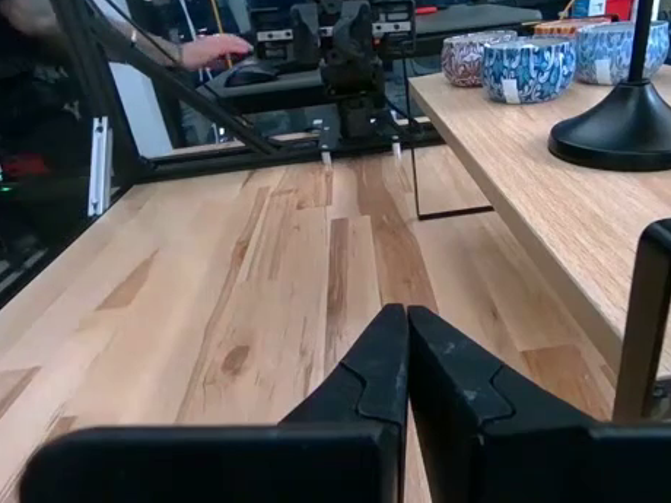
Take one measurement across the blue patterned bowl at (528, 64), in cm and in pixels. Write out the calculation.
Actual size ~ 6.2 cm
Opposite edges: (483, 69), (573, 69)
Size in the image = 573 - 483 = 90 px
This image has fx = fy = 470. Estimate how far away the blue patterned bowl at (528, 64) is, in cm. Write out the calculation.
Depth = focal length * actual size / size in the image = 470 * 6.2 / 90 = 32.4 cm
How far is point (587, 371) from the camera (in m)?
0.296
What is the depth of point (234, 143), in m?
0.814
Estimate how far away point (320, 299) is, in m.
0.400
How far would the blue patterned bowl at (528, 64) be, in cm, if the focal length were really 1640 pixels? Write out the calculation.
Depth = focal length * actual size / size in the image = 1640 * 6.2 / 90 = 113.0 cm
